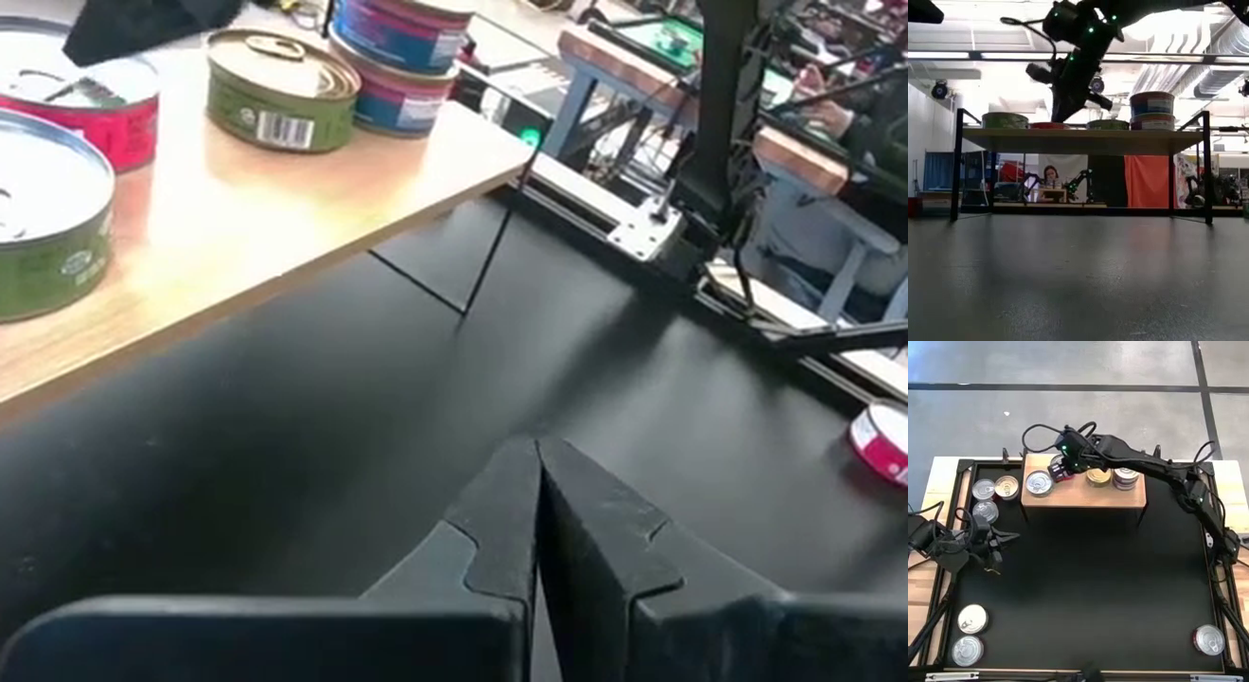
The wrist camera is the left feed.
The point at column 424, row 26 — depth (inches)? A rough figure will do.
15 in
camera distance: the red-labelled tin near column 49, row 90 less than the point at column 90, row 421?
yes
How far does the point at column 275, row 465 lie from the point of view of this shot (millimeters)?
393 mm
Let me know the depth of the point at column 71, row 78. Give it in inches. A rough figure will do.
12 in
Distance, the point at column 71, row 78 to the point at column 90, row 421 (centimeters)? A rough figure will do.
19 cm
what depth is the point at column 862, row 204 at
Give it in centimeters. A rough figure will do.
177 cm
